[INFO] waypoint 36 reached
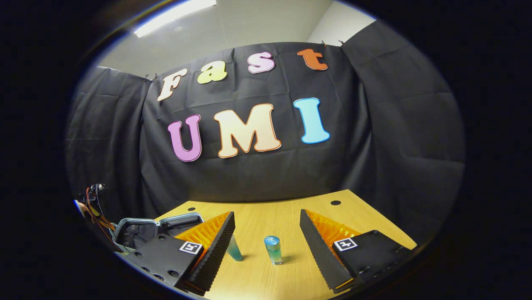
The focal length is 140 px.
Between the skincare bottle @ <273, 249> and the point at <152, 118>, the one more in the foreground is the skincare bottle @ <273, 249>.
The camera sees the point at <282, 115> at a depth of eight hundred thirty-three millimetres.
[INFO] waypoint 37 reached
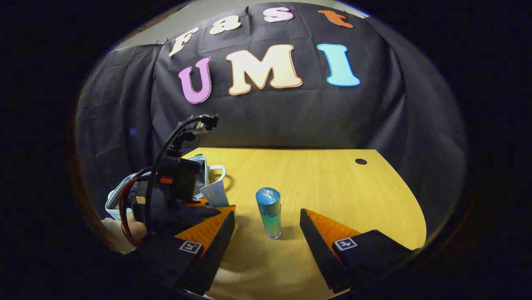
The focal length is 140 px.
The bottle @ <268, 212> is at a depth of one hundred seventy-eight millimetres.
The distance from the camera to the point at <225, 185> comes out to four hundred fifty-seven millimetres.
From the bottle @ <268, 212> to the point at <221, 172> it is four hundred millimetres.
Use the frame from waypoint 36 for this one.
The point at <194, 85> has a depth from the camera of eight hundred thirty-three millimetres.
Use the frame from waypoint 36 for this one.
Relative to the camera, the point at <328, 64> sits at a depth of eight hundred seventy-three millimetres.
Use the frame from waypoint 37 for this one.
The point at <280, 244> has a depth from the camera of two hundred twenty-five millimetres.
